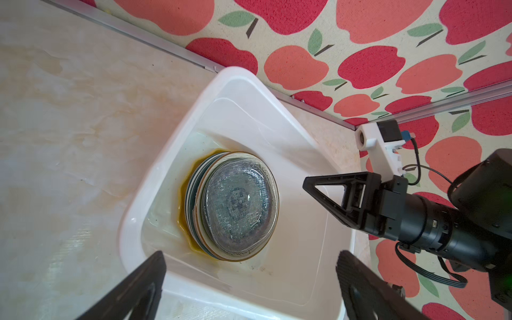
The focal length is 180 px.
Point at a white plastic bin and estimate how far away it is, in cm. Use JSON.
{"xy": [281, 284], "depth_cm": 34.7}
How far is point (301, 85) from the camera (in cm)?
54.1
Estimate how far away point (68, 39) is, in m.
0.266
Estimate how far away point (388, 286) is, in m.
0.068
